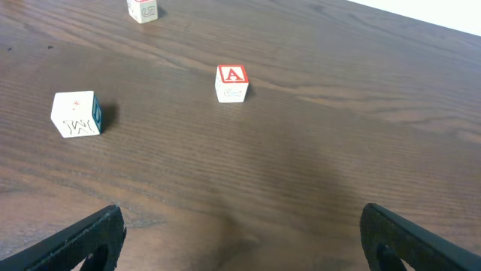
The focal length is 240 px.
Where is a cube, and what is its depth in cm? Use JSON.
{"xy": [140, 15], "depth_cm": 33.0}
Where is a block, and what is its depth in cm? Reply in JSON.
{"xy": [76, 116], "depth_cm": 20.3}
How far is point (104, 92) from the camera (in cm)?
25.6
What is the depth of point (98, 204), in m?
0.191
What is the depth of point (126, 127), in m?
0.236
